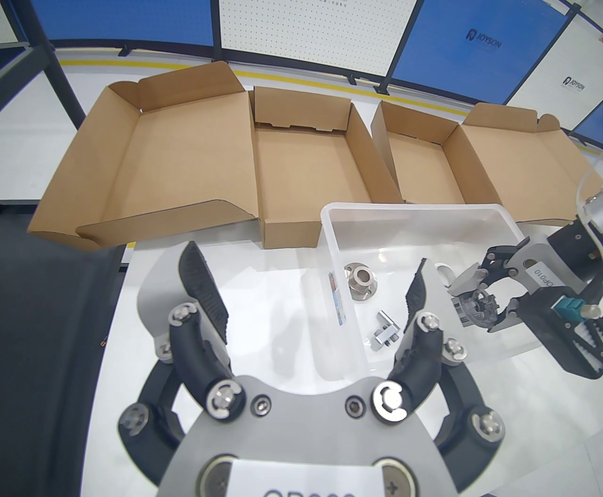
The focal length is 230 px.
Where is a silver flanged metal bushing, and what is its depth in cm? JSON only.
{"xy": [361, 280], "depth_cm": 32.1}
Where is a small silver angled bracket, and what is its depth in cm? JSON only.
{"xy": [386, 330], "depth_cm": 29.2}
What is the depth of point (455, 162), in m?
0.483
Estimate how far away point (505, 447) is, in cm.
25.3
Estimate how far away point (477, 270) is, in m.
0.258
